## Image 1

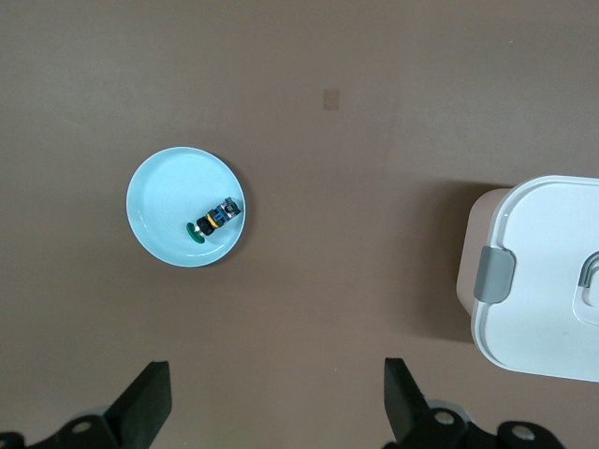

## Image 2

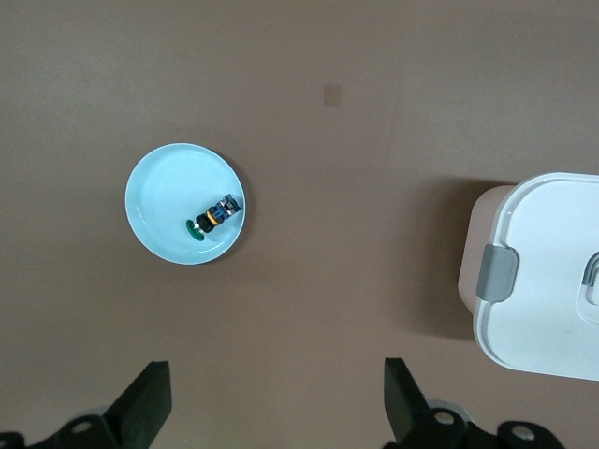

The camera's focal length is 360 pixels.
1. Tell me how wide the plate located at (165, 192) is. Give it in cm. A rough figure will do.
19
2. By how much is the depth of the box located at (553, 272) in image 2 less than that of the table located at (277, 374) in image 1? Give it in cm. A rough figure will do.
21
